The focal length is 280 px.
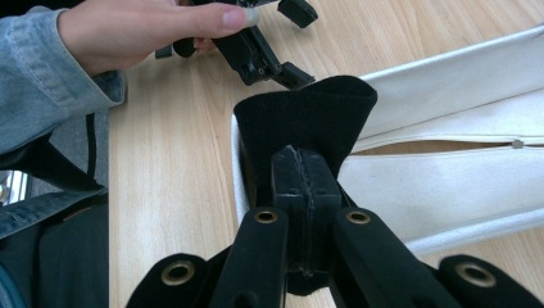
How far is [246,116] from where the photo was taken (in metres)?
0.126

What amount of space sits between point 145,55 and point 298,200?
24.9 cm

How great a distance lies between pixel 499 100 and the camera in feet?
0.796

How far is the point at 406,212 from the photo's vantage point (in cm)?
22.1

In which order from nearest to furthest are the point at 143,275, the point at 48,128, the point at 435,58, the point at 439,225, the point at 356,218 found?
the point at 356,218 → the point at 435,58 → the point at 439,225 → the point at 143,275 → the point at 48,128

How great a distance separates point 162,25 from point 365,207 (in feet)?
0.725

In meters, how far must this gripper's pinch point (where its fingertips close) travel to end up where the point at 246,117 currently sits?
0.033

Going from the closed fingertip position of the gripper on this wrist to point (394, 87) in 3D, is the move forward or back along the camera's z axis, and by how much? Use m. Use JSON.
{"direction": "forward", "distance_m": 0.070}

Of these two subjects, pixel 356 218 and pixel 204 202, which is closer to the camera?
pixel 356 218

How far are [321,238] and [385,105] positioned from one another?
151 mm

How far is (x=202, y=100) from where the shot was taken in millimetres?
304

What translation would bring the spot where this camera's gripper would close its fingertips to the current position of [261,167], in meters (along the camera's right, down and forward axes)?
(-0.014, 0.000, 0.018)

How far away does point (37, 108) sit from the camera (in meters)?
0.266

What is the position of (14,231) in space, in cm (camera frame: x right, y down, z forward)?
(-29.8, 9.1, 32.2)

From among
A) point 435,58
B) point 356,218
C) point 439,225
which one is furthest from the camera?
point 439,225

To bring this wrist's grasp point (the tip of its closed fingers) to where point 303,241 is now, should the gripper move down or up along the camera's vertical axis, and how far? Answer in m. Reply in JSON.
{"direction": "down", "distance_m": 0.019}

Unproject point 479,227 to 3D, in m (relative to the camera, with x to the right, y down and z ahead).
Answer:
(0.101, 0.036, 0.134)

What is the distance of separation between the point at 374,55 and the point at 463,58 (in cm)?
13.7

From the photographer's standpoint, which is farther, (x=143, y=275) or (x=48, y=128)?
(x=48, y=128)

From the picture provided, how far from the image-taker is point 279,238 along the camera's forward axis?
64 millimetres

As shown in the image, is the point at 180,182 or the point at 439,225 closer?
the point at 439,225

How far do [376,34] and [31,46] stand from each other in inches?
13.00

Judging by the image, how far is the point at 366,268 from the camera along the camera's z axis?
2.17 inches

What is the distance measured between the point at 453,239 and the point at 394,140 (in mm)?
123

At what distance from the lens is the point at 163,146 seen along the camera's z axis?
287mm

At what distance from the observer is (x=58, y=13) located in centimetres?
23.7

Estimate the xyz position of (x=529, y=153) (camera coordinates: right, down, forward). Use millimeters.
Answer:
(207, 0, 222)
